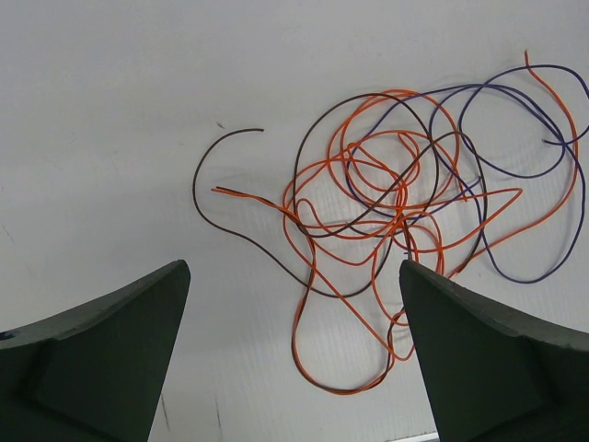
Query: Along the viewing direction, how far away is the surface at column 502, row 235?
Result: Somewhere near 28.4 cm.
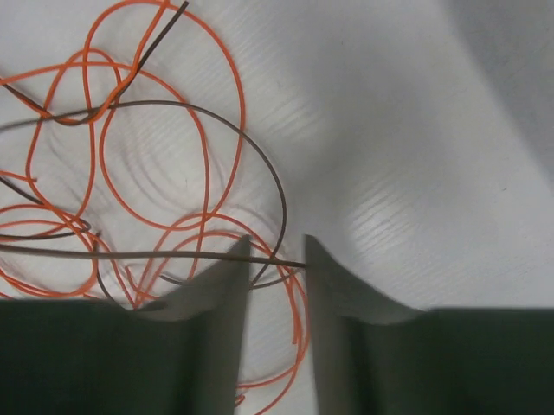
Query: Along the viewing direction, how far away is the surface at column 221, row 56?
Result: Somewhere near 15.5 cm.
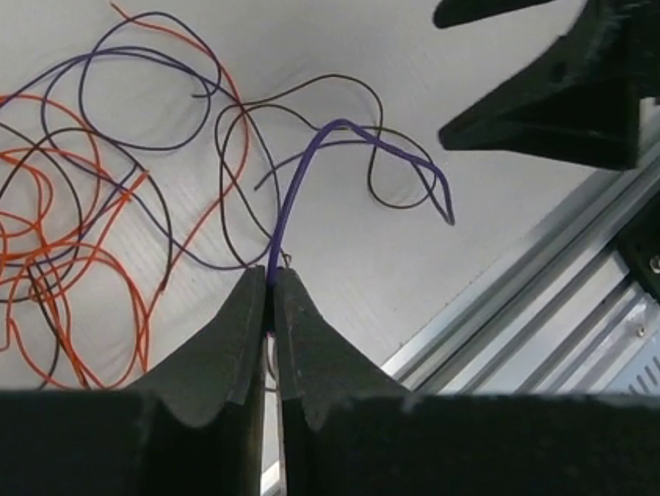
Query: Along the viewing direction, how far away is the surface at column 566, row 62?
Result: Somewhere near 22.3 cm.
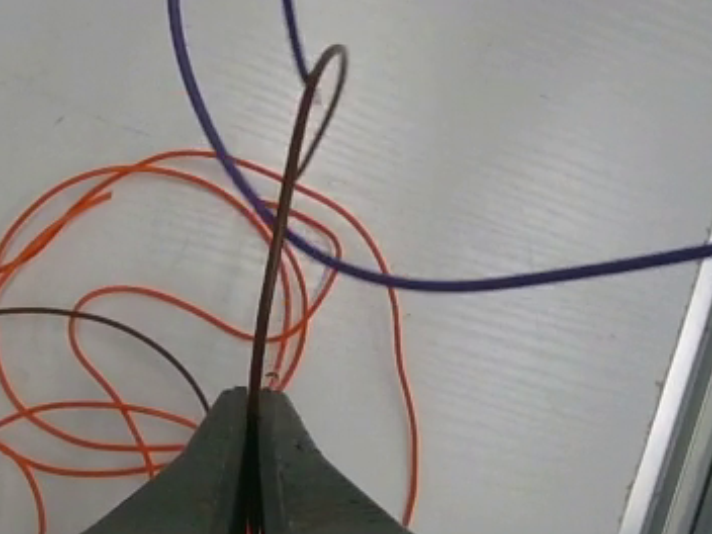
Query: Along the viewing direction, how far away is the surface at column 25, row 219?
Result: Somewhere near 25.2 cm.
